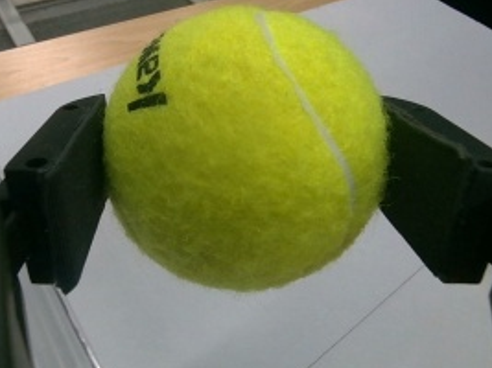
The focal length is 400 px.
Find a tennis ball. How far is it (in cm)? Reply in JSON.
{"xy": [244, 140], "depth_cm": 7.7}
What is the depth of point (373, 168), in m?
0.085
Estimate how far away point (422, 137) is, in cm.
8.8
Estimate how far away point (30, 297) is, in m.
0.229
